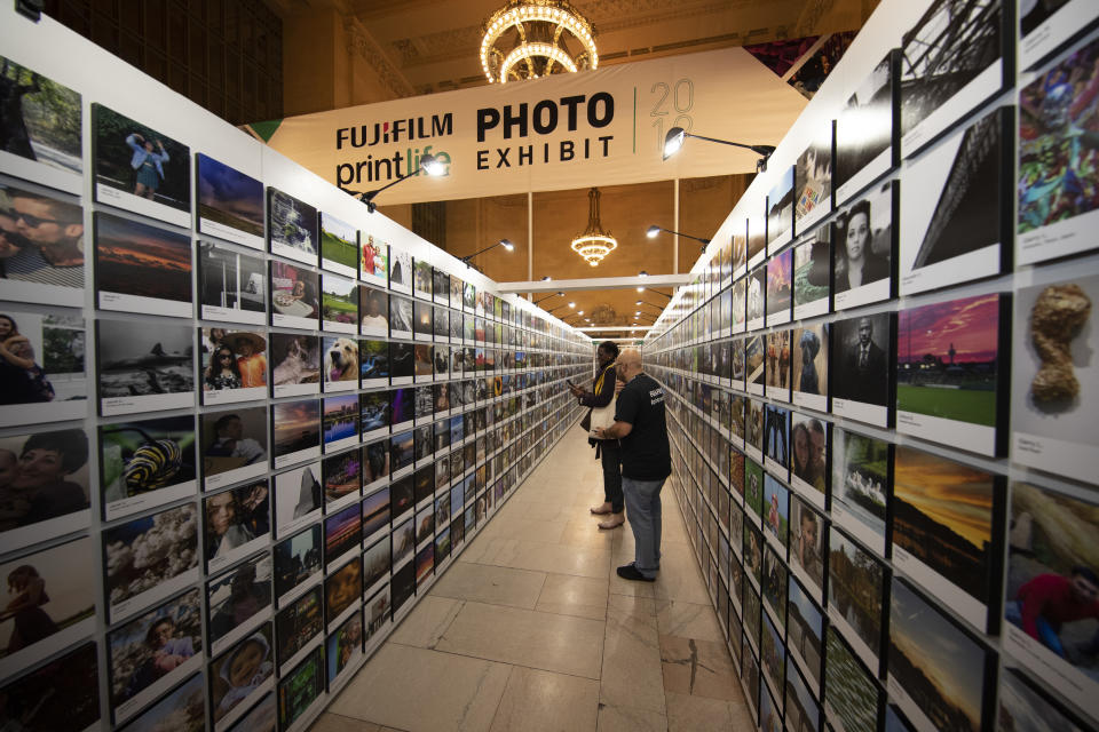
What's the camera's distance to the gray trousers in metres? Digits only. Answer: 3.47
Roughly how far is the gray trousers at (x=645, y=522) from the person holding phone at (x=606, y=446) in the actual scene in metres? Digits only. Answer: 1.28
So how long's the person holding phone at (x=606, y=446) in metres? Digits only. Answer: 1.81
What's the biggest dimension of the standing man at (x=640, y=461) in metres? Digits only. Answer: 1.68
